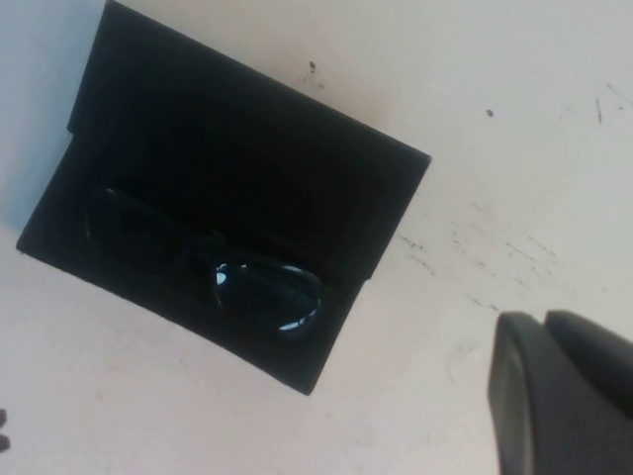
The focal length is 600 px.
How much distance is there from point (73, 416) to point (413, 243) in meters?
0.211

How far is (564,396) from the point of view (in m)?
0.088

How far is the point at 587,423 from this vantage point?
82mm

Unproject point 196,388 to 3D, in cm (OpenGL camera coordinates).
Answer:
(-6.6, -7.7, -33.4)

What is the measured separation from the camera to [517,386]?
10.0 centimetres

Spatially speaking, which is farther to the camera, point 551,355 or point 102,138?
point 102,138

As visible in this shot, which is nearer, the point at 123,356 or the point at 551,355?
the point at 551,355

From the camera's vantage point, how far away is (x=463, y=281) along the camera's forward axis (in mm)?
338

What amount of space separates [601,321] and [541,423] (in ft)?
0.936

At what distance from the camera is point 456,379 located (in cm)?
33.4

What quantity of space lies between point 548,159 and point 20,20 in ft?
1.026

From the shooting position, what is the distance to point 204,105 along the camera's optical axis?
0.303 metres

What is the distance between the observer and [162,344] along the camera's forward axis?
33.6 cm

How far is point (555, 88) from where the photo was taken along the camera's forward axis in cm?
34.6

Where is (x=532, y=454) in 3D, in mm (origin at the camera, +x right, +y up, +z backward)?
(28, -26, -78)

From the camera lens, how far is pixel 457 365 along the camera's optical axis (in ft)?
1.097

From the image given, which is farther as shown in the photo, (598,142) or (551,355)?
(598,142)

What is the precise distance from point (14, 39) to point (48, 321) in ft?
0.534

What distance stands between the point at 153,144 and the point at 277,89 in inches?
2.72

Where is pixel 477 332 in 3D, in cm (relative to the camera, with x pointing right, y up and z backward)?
(9.1, -4.6, -33.6)

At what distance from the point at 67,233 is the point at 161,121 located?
0.074 metres
